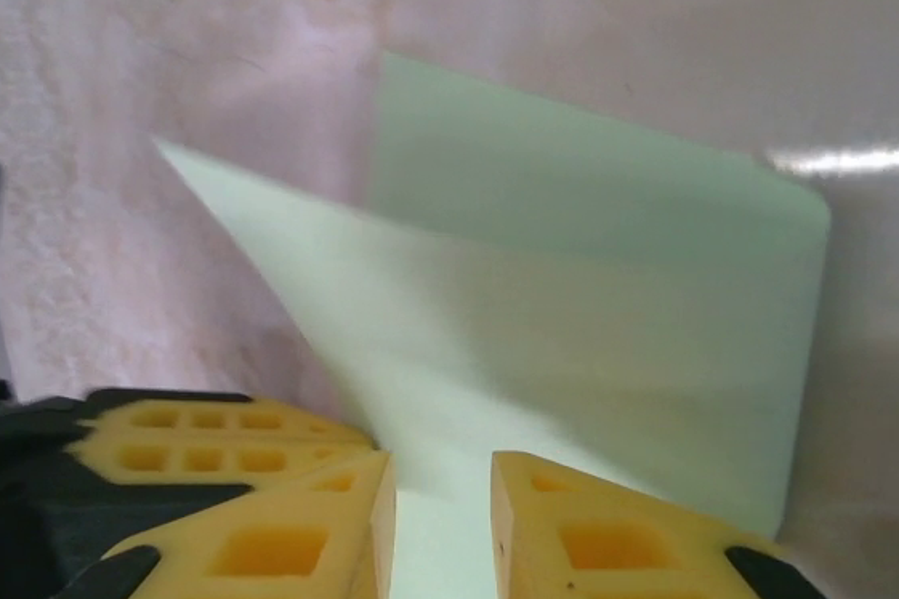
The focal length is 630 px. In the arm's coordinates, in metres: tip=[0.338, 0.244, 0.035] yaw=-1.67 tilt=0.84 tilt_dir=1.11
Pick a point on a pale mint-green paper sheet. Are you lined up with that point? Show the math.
Pale mint-green paper sheet: pixel (574, 287)
Going straight down, the gripper lands at: (552, 422)
Offset right in the image ~ 0.004 m
Offset up in the image ~ 0.026 m
Image right, in the arm's axes = (cos(yaw), sin(yaw)) = (cos(-1.67), sin(-1.67)) = (-0.099, -0.995)
Image up, in the arm's axes = (-sin(yaw), cos(yaw)) = (0.995, -0.099)
Move = offset right * image right + offset up * image up = 0.004 * (-0.099, -0.995) + 0.026 * (0.995, -0.099) = (0.025, -0.007) m
Target = tip + move = (0.338, 0.244) + (0.025, -0.007) = (0.363, 0.237) m
Length of the move = sqrt(0.025**2 + (-0.007)**2) = 0.026 m
Lined up (within 0.02 m)? 0.026 >= 0.02, so no
